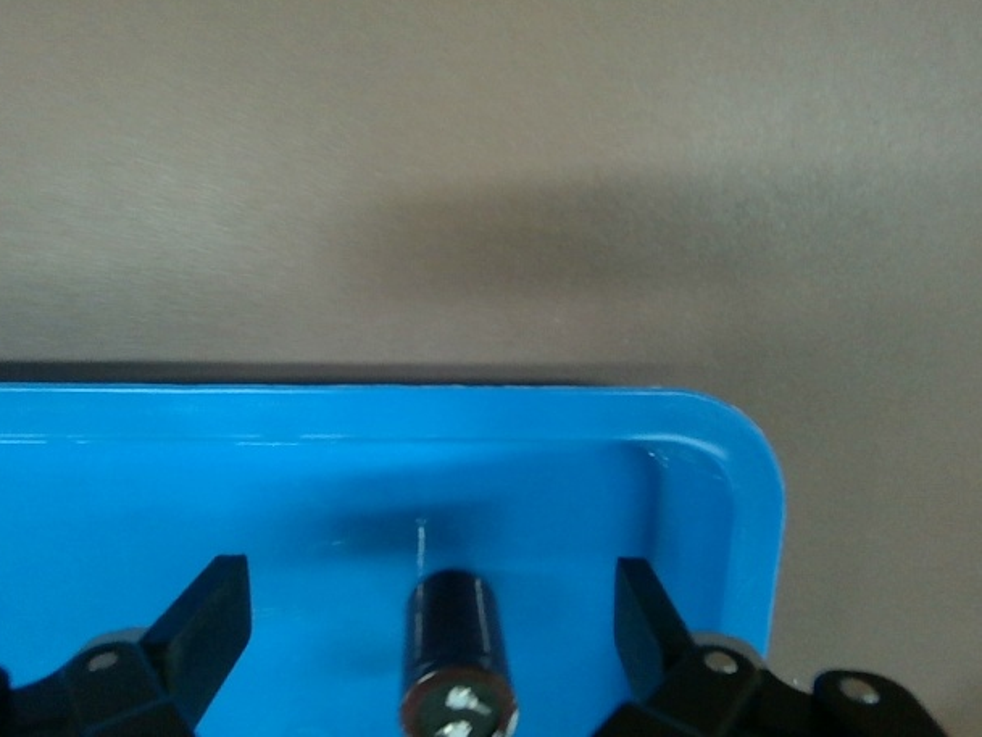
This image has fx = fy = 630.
Is the gripper pointing at the blue tray @ 144,495 tightly enough, meaning within 2 in? Reply YES or NO.
NO
How much farther forward along the gripper's axis is the blue tray @ 144,495 than the fingertips?
Still 0.9 in.
Give me the in-plane correction for aiming the gripper at the capacitor @ 458,649.
0.3 in right and 0.4 in down, roughly.
